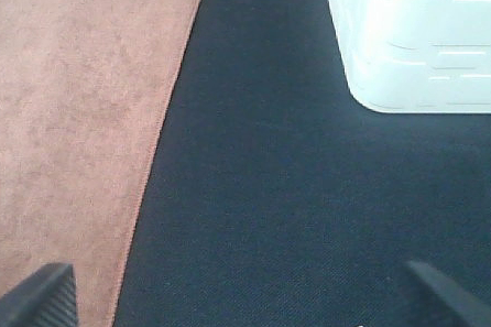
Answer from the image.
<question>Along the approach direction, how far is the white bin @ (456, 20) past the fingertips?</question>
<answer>310 millimeters</answer>
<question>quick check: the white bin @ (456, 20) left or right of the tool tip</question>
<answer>right</answer>
